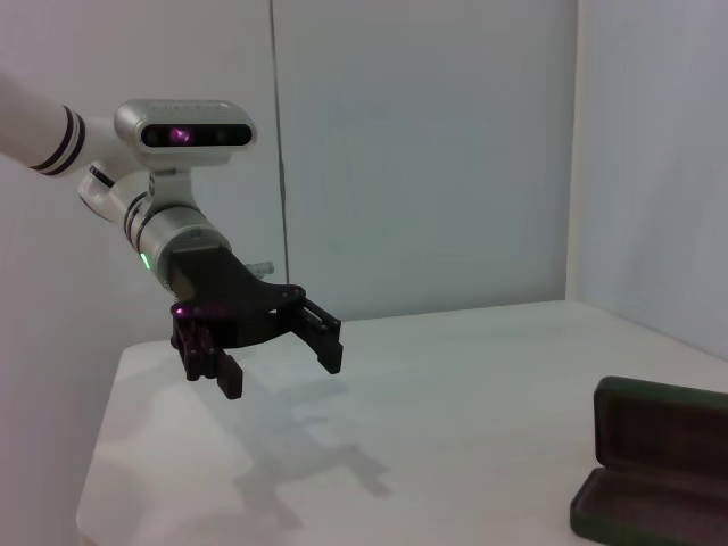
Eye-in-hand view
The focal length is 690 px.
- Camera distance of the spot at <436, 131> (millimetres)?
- 850 millimetres.
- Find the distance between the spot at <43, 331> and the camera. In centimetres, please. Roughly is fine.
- 78 centimetres.
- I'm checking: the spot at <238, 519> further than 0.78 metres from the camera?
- No.
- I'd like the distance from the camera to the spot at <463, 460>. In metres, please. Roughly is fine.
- 0.52 metres.
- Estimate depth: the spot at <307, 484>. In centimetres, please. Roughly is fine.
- 49 centimetres.
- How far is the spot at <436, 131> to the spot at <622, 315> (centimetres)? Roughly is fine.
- 33 centimetres.
